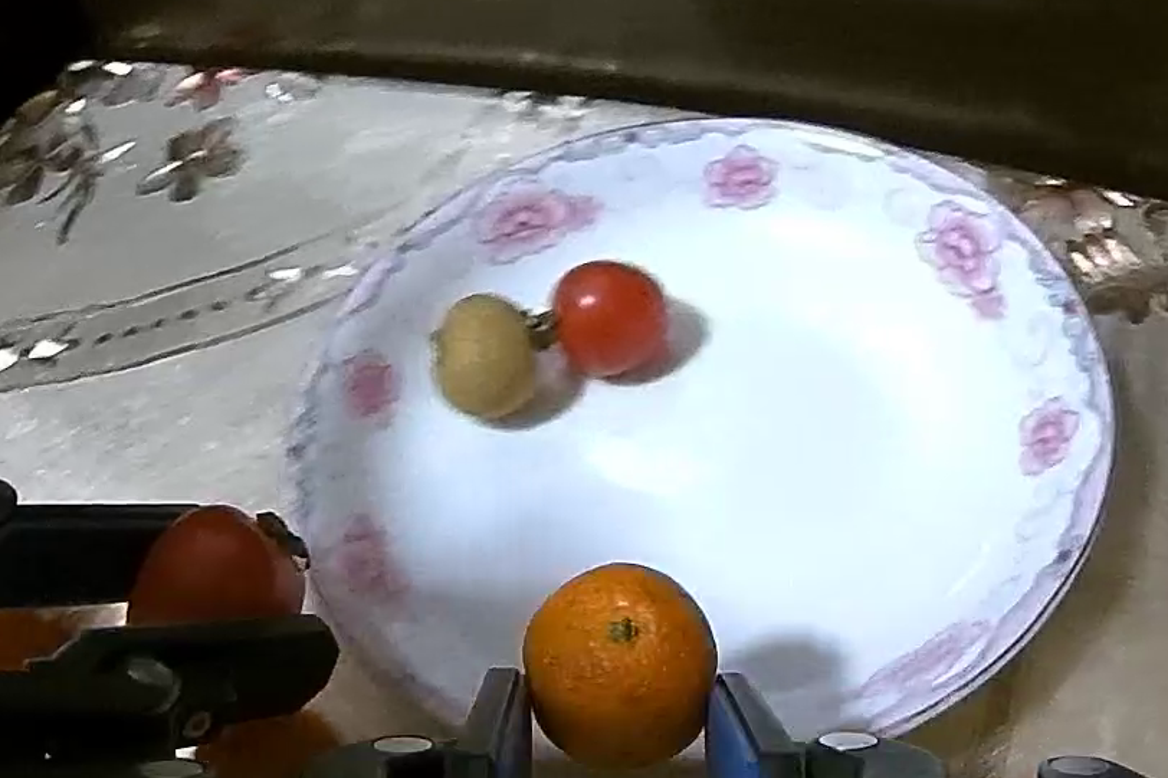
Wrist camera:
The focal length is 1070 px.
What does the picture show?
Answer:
Grippers hold an orange fruit and a red fruit near a floral-rimmed white plate with two small round fruits on it, on a patterned tablecloth.
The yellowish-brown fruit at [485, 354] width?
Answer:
2.6 centimetres
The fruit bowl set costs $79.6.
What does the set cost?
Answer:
The set costs $79.6.
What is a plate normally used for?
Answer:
It is used for serving or holding food.
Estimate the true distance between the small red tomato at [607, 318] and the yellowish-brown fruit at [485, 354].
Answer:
3.0 centimetres
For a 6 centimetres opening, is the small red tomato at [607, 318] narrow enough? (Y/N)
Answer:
Y
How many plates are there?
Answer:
One plate
